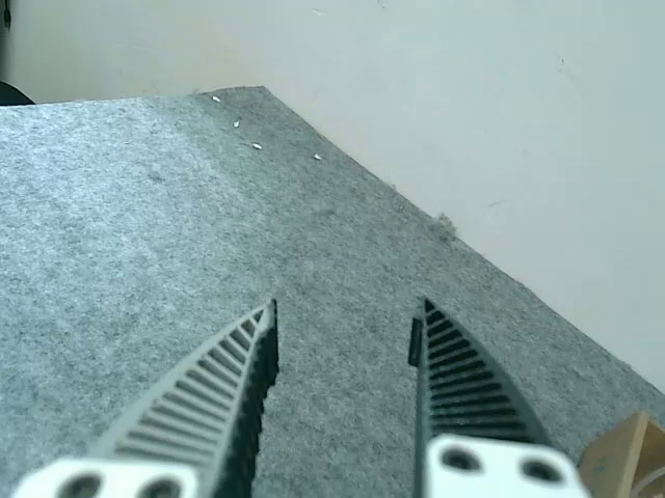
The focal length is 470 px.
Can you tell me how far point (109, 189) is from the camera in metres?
0.39

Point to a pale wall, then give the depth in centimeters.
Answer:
[499,123], 48.1 centimeters

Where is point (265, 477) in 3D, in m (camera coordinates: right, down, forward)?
(-0.035, 0.119, 0.248)

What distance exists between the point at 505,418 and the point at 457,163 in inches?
18.05

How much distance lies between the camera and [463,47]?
48.1 cm

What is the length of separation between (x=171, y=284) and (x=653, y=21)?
43.4 cm

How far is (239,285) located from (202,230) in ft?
0.22

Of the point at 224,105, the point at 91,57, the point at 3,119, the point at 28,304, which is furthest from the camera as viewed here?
the point at 91,57

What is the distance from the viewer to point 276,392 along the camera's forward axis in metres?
0.29

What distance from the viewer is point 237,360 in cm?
10.6

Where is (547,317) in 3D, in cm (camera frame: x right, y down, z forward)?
(22.3, 6.9, 48.9)

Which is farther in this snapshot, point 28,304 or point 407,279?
point 407,279

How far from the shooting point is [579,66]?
42.3cm

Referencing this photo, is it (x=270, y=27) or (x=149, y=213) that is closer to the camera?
(x=149, y=213)

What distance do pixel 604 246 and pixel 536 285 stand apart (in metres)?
0.08

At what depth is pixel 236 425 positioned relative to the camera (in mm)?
89

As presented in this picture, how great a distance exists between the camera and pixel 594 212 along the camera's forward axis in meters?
0.45

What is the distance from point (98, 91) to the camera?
93.8 cm
